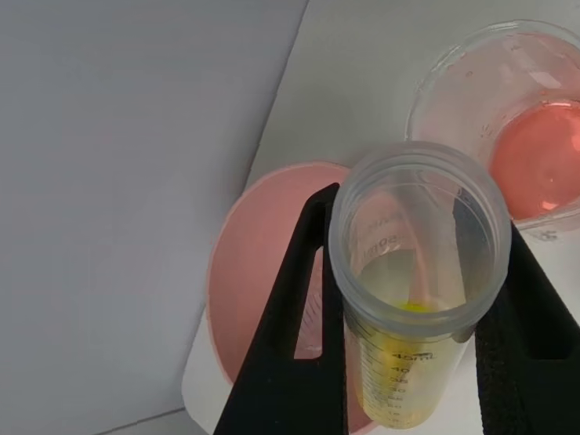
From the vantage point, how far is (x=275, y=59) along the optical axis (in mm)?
381

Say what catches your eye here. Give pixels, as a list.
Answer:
- tube [420, 257]

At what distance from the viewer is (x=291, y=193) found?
0.986 ft

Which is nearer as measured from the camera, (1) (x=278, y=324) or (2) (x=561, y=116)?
(1) (x=278, y=324)

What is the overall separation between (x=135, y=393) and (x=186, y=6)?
0.938 ft

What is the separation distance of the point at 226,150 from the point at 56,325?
0.16 meters

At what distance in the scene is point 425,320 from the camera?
0.09m

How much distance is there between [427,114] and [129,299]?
25.4 centimetres

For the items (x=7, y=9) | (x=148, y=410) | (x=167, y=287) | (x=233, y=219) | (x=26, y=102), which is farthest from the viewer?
(x=148, y=410)

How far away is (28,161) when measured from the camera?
288 mm

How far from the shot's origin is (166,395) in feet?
1.43

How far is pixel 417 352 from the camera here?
95 millimetres

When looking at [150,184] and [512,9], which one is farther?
[150,184]

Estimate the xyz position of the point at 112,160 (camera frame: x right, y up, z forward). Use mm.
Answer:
(-105, 34, 321)

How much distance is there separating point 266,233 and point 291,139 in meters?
0.09

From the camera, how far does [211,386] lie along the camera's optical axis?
0.42 m

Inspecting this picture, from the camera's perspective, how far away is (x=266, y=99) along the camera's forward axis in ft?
1.28

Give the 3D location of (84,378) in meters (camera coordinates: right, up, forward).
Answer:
(-0.139, -0.111, 0.367)
